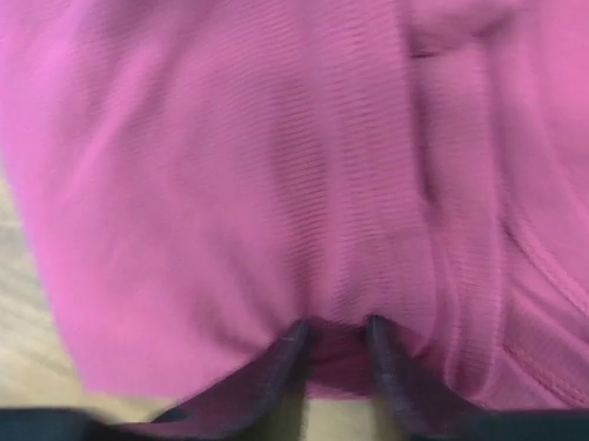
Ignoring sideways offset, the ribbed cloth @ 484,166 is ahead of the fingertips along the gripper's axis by 20 mm.
